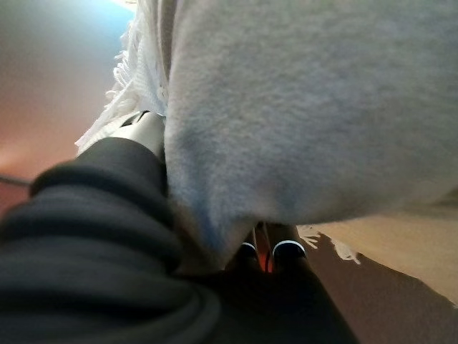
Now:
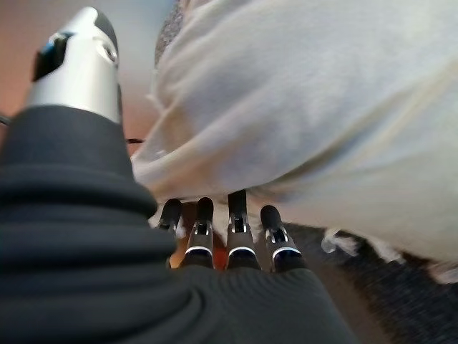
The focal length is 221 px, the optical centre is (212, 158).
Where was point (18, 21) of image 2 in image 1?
[58, 115]
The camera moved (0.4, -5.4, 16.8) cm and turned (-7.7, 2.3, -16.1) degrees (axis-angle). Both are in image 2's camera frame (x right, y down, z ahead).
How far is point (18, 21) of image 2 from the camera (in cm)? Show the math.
In image 1: (58, 115)
Lens distortion: too large to triangulate
Depth ≈ 64.7 cm
